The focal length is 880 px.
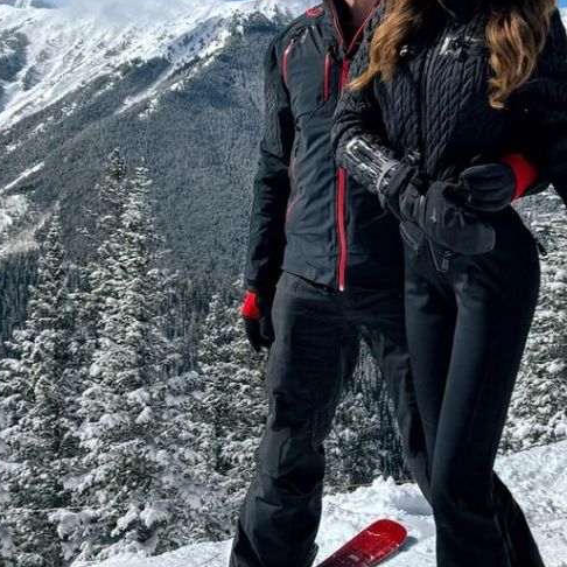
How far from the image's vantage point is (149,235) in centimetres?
2243

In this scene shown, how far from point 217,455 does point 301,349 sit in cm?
2493

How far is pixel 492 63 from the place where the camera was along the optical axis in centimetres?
237

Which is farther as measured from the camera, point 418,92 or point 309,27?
point 309,27

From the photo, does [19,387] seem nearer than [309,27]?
No

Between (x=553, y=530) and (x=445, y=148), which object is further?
(x=553, y=530)

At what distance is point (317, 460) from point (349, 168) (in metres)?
1.34

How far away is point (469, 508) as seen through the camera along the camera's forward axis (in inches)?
98.7

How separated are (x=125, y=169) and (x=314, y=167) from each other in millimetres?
24147

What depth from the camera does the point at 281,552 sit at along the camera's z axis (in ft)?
11.5

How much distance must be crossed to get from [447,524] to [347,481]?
102 ft

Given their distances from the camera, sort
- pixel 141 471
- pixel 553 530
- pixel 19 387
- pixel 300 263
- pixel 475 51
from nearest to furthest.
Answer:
pixel 475 51, pixel 300 263, pixel 553 530, pixel 141 471, pixel 19 387

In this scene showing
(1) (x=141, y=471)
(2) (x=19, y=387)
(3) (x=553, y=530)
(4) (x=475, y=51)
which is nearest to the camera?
(4) (x=475, y=51)

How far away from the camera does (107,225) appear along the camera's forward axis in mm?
25065

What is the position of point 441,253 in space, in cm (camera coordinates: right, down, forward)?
(45, -8, 245)

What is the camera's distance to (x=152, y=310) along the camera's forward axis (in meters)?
21.0

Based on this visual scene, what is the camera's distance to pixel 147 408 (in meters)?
19.7

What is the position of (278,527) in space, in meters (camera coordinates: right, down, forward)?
(-0.02, 0.99, 3.50)

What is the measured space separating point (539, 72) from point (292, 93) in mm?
1113

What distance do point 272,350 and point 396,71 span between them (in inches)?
49.5

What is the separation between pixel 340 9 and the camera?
3.15 metres

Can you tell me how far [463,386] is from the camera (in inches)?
97.9

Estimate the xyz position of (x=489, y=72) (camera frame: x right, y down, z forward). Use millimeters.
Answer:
(562, -571, 2397)
